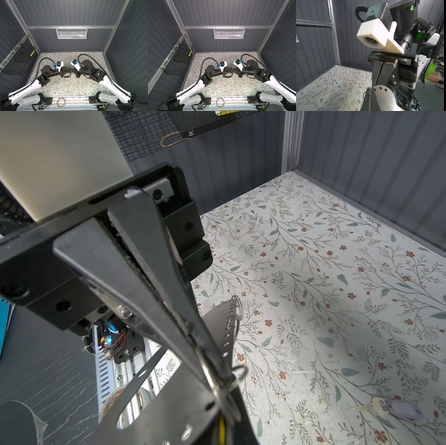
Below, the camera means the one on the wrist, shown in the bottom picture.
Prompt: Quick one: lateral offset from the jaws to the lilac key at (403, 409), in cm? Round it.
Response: Laterally, the lilac key at (403, 409) lies away from the gripper tips by 29 centimetres to the right.

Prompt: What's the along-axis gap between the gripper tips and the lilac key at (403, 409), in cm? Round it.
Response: The approach depth from the fingertips to the lilac key at (403, 409) is about 13 centimetres.

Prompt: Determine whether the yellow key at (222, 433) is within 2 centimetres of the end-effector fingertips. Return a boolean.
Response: false

